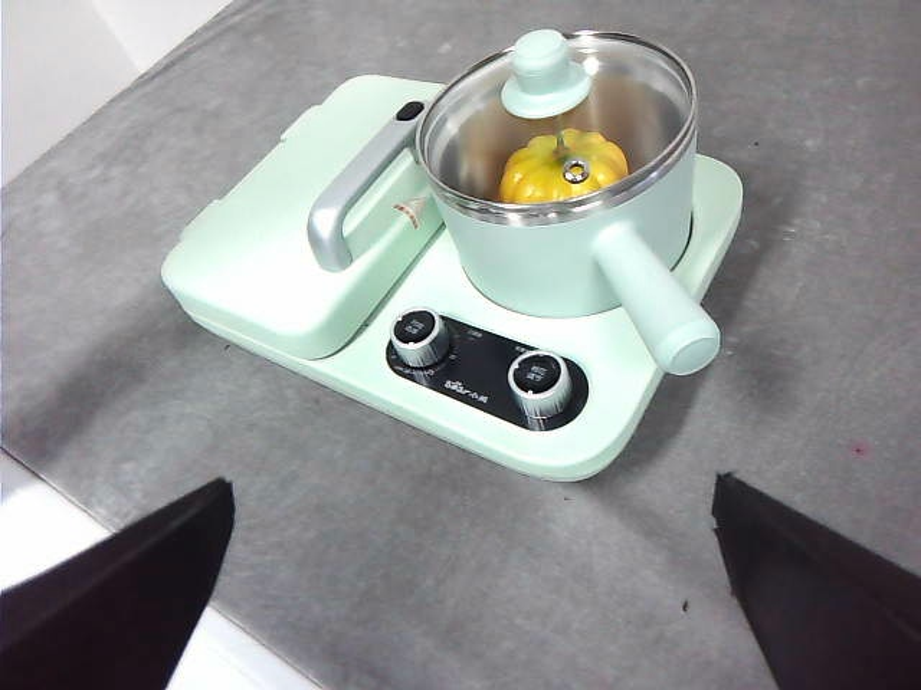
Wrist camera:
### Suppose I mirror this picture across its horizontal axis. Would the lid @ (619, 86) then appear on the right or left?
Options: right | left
right

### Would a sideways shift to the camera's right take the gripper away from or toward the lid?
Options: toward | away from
toward

